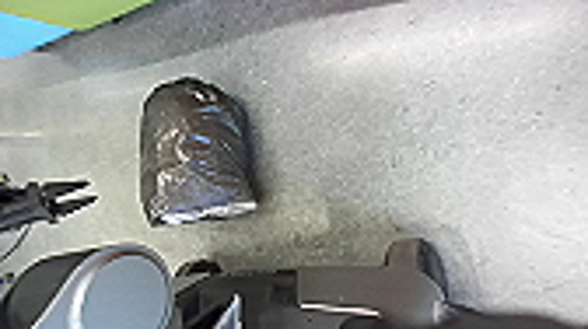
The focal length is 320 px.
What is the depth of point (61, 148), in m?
1.35
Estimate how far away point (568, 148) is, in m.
0.49
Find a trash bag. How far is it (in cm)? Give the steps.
Position in the image: (197, 183)
Opposite edges: (189, 78), (199, 218)
Size in pixels = sqrt((199 - 189)^2 + (218 - 78)^2) = 140 px
Real size: about 30.6 cm
Distance = focal length * real size / size in pixels = 320 * 30.6 / 140 = 69.9 cm
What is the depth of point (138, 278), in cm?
33.7
